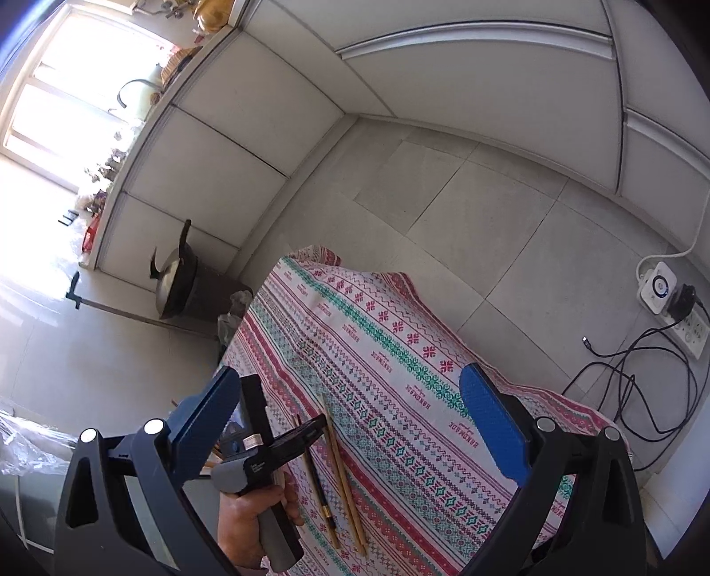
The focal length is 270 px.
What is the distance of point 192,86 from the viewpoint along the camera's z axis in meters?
0.680

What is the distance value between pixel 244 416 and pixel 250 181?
105.8 centimetres

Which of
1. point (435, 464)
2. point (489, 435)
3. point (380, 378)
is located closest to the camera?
point (489, 435)

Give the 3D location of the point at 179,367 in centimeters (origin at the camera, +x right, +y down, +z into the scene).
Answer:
(-67.2, 29.5, 89.2)

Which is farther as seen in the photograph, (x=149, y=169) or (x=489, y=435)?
(x=149, y=169)

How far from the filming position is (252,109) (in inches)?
34.03

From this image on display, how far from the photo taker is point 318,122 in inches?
40.48

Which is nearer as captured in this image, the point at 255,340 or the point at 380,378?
the point at 380,378

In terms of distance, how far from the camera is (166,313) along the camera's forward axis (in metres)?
0.875

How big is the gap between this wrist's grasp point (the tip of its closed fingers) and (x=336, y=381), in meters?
0.269

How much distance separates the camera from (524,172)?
1.762 feet

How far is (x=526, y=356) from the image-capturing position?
436mm

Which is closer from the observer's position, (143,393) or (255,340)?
(255,340)

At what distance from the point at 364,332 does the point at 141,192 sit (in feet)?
3.560

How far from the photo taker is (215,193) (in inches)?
39.56

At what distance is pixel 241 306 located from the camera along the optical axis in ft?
3.370

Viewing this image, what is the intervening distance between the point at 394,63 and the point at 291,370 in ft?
2.365

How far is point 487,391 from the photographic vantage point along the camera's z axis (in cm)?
8.7

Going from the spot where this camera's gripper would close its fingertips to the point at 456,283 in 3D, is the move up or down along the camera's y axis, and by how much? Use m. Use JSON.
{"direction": "up", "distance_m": 0.058}

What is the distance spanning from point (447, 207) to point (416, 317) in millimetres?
435

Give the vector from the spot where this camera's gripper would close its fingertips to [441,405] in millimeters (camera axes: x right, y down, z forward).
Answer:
(98, 86, 139)

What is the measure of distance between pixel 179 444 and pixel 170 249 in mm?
1251

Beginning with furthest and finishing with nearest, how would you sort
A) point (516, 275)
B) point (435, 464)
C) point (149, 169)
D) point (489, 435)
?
point (149, 169) > point (516, 275) > point (435, 464) > point (489, 435)

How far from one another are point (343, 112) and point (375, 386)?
3.859 feet

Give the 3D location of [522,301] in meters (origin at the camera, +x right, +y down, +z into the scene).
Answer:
(0.347, 0.018, 0.472)

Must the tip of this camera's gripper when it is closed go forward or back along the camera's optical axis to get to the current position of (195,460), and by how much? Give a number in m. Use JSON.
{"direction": "back", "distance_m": 0.063}

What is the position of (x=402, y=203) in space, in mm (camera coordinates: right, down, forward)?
(155, -265, 771)
